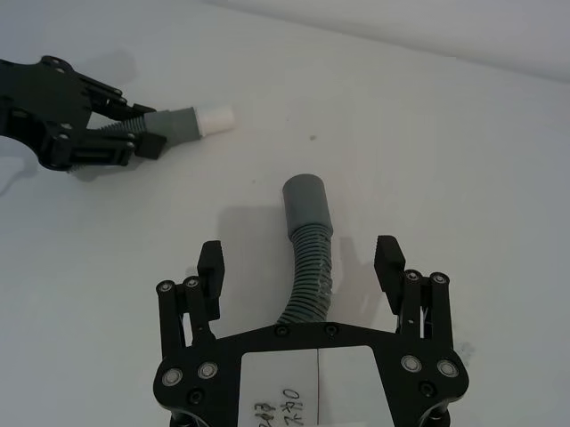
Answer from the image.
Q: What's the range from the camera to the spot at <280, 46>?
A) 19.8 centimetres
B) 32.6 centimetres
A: B
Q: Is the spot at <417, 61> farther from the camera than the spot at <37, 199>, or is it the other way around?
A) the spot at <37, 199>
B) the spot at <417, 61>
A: B
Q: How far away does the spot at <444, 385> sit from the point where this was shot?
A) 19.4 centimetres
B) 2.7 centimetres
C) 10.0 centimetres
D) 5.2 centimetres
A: C
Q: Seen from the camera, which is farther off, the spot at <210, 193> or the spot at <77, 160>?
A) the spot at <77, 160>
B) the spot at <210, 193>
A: B
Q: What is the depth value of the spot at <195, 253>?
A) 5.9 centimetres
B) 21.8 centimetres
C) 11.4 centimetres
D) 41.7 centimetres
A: B
